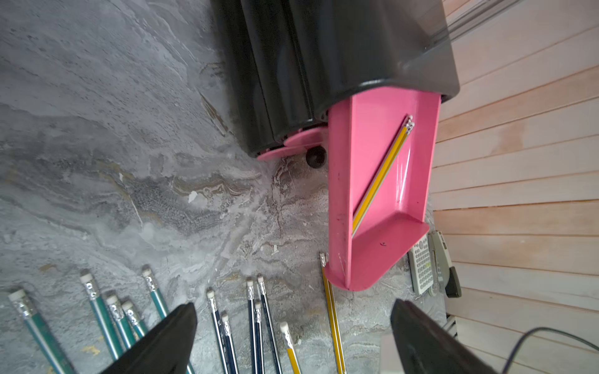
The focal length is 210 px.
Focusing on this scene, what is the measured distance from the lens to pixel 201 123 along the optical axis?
23.6cm

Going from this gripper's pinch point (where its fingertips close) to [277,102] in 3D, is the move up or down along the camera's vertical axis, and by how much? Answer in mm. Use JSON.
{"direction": "up", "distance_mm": 123}

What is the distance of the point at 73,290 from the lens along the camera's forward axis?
16.3 cm

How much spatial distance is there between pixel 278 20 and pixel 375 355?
47.1 centimetres

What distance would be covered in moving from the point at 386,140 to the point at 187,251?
241 millimetres

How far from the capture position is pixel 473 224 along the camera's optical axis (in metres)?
0.558

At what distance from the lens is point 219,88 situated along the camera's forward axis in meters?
0.253

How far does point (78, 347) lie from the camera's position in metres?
0.161

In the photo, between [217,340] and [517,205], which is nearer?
[217,340]

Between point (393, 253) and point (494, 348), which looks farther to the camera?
point (494, 348)

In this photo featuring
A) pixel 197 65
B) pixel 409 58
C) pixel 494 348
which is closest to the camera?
pixel 409 58

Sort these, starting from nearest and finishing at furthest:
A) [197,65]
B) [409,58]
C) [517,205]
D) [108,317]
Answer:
1. [409,58]
2. [108,317]
3. [197,65]
4. [517,205]

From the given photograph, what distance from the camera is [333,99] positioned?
0.140m

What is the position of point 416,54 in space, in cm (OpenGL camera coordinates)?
(9.2, 9.6, -15.8)

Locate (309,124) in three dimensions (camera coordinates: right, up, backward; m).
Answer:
(0.013, 0.051, -0.173)

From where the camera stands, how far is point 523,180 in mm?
487

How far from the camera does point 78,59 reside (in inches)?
7.13

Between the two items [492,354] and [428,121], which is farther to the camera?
[492,354]

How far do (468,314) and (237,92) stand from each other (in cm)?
76.1

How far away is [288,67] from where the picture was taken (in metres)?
0.169

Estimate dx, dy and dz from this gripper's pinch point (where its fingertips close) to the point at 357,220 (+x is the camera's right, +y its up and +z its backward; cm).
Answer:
(6.5, 2.1, -12.2)

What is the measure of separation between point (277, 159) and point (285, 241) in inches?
4.14

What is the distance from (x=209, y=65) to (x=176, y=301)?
24.5cm

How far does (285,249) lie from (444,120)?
1.999 ft

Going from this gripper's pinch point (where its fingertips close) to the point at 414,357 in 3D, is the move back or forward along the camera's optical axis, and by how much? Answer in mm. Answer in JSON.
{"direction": "back", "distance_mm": 17}

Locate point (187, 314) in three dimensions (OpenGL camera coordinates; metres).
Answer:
(-0.045, -0.049, -0.089)

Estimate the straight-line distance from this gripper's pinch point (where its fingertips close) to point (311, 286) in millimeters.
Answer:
221
